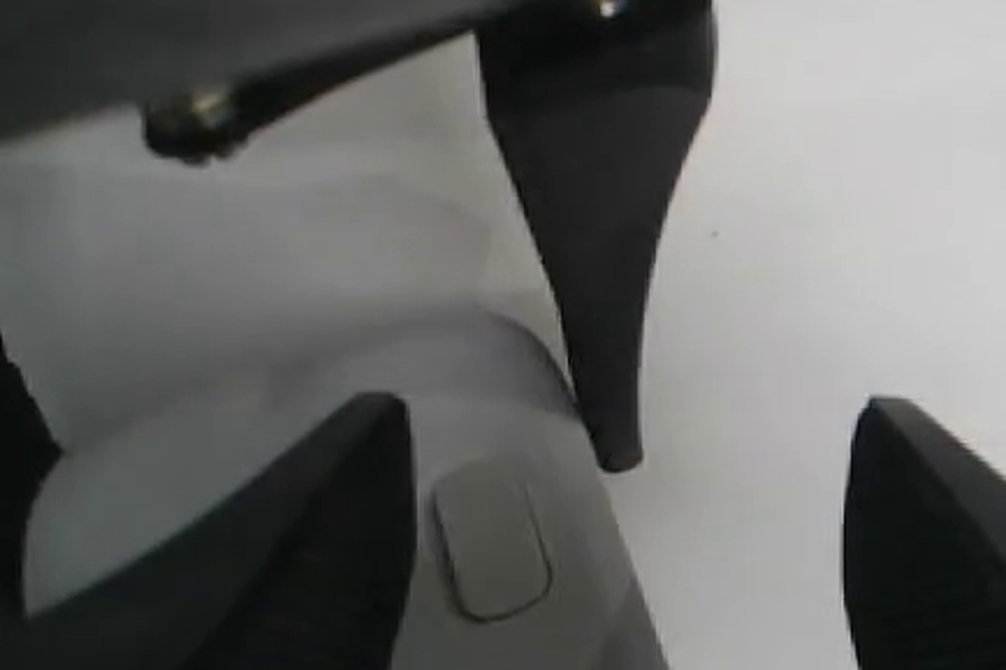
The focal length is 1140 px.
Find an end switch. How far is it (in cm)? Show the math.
Pixel: (492, 545)
Edges: (470, 465), (511, 615)
Apparent size = √((511 - 470)² + (615 - 465)²) = 156 px
Real size ≈ 1.9 cm
Depth = focal length × real size / apparent size = 1140 × 1.9 / 156 = 13.9 cm
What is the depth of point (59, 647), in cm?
6.8
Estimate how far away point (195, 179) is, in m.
0.192
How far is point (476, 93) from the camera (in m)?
0.203
